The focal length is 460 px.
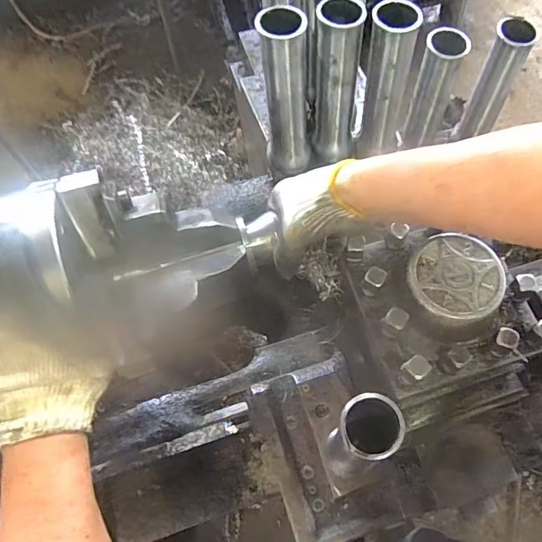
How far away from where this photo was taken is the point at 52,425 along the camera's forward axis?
353mm

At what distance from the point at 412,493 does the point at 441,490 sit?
1.29 inches

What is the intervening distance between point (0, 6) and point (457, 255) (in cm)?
234.1

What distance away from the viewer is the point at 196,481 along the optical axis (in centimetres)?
59.4

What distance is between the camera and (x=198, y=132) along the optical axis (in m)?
1.449

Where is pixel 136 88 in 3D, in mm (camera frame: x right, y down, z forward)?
(-462, -637, 1766)

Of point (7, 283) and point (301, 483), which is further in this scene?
point (301, 483)

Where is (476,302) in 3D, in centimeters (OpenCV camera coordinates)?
(17.1, 2.7, 35.6)

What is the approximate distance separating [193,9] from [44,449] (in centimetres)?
214.1

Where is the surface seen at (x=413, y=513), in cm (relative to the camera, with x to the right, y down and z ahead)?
(15.9, 26.8, 46.8)

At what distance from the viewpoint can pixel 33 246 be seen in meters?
0.385

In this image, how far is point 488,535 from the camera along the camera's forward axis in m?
1.200

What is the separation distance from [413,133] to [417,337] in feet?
1.211

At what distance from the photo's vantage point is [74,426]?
0.360 m

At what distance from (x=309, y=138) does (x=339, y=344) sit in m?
0.277

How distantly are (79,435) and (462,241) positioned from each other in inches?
13.65

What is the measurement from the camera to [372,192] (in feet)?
1.187

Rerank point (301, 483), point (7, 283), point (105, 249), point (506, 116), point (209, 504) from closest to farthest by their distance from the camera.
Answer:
point (7, 283) → point (105, 249) → point (301, 483) → point (209, 504) → point (506, 116)

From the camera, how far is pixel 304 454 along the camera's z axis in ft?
1.699

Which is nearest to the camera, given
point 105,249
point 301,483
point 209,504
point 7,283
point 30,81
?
point 7,283

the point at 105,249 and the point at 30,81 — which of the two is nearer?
the point at 105,249

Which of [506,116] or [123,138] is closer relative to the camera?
[123,138]

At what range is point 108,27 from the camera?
84.25 inches
